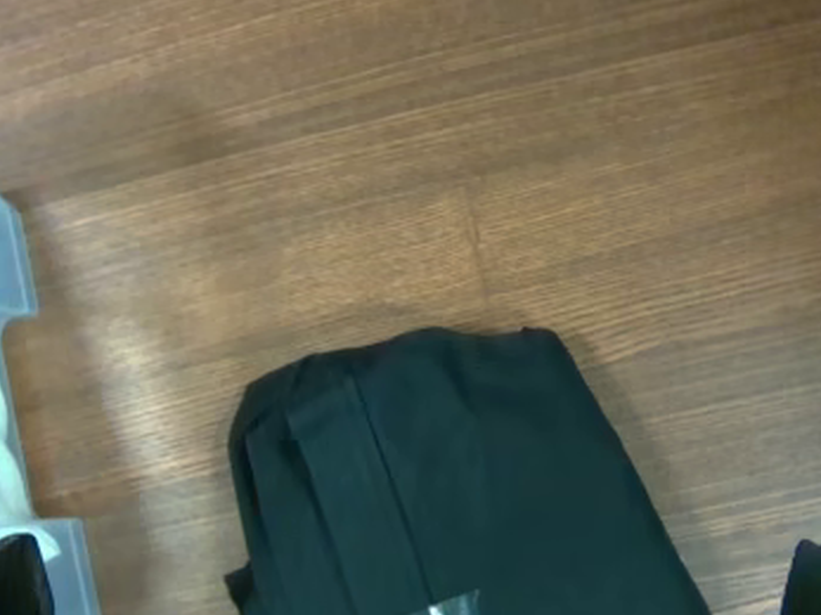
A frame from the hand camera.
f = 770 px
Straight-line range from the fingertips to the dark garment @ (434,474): 22.4 cm.
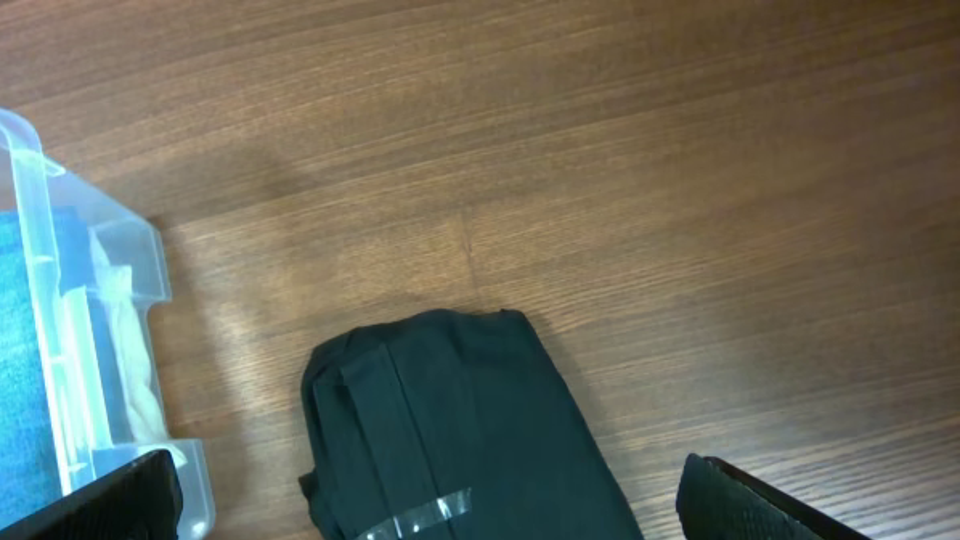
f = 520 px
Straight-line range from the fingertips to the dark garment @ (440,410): 22.2 cm.
